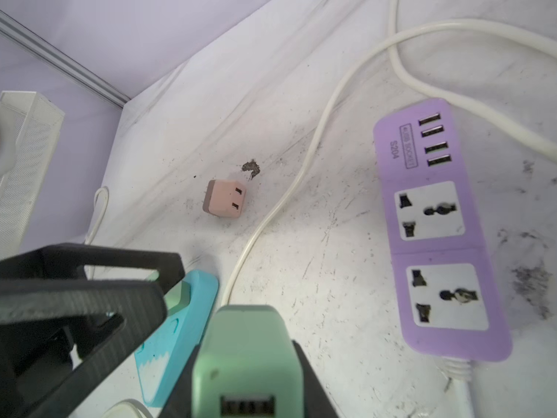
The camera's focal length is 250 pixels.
What's your best estimate of how long the purple power strip is?
A) 7.9 cm
B) 15.7 cm
C) 3.9 cm
-> B
How far apart are the loose pink plug at pixel 224,201 and the green plug at pixel 240,368 in real space, point to point?
A) 13.6 cm
B) 24.5 cm
-> B
